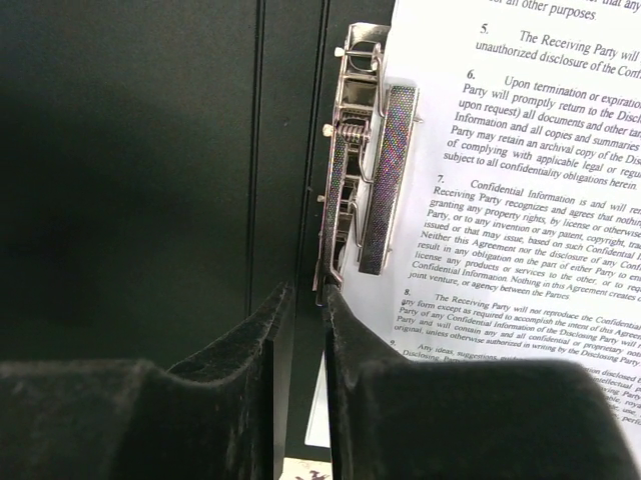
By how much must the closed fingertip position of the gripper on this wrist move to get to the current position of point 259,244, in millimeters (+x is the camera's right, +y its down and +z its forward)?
(-19, -19, 4)

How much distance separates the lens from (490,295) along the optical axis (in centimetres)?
15.8

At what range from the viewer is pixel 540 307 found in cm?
16.1

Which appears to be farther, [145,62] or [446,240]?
[446,240]

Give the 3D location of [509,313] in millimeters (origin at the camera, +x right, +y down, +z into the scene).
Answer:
(77, 29, 162)

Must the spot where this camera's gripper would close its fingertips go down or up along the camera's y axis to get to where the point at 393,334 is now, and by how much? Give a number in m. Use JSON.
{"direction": "down", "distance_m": 0.019}

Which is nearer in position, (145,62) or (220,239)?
(145,62)

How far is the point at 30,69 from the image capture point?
5.07 inches

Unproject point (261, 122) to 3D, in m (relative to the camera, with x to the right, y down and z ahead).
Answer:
(-0.021, -0.041, 0.133)

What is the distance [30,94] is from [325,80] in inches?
3.96

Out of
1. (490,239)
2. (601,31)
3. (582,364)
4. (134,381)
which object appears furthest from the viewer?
(582,364)

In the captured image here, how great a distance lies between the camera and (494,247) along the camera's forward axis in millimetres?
148

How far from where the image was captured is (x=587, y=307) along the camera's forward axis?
161mm

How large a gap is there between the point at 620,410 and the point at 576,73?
16.1cm

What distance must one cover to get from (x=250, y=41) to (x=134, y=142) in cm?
5.4

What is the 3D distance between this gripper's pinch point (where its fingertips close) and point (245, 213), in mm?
39

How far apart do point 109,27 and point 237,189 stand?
64 millimetres

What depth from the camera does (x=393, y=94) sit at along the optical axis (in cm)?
12.5

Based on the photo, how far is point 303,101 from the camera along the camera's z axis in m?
0.13

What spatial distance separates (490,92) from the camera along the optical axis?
12.5 centimetres

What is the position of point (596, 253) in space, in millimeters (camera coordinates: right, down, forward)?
(106, 4, 150)

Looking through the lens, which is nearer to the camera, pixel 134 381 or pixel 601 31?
pixel 134 381

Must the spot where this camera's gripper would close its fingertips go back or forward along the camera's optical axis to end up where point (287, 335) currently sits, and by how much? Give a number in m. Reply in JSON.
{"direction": "back", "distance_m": 0.026}

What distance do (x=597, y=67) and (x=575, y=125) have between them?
18 mm

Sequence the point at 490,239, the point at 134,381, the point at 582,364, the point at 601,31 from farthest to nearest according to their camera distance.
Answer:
1. the point at 582,364
2. the point at 490,239
3. the point at 601,31
4. the point at 134,381

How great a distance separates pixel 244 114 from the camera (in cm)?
13.2

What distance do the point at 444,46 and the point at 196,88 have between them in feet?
0.26
